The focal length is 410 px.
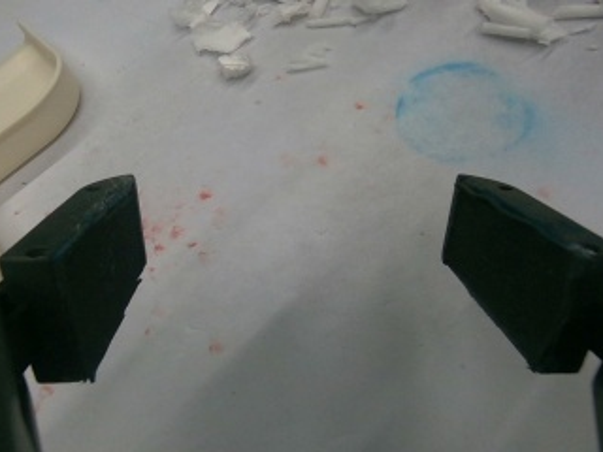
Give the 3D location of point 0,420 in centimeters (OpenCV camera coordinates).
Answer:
(-3.3, 2.2, 4.3)

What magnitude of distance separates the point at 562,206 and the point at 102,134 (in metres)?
0.183

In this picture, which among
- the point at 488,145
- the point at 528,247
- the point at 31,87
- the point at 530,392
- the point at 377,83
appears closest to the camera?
the point at 528,247

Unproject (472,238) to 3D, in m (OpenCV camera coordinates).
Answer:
(0.037, 0.003, 0.093)

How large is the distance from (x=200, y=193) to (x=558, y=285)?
0.390 feet

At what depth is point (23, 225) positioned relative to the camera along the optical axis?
164 millimetres

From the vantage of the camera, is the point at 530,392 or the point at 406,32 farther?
the point at 406,32

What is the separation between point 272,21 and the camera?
0.662ft

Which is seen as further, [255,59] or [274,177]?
[255,59]

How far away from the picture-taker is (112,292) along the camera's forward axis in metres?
0.083

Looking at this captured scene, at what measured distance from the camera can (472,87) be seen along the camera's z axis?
15.6 cm

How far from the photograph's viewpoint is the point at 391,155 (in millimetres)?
147

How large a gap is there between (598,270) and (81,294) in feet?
0.285

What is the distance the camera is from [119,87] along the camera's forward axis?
0.200m

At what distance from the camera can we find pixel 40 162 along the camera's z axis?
18.2cm

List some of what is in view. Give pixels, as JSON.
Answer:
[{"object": "faint blue ring", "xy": [464, 112]}]

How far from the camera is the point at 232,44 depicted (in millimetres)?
198
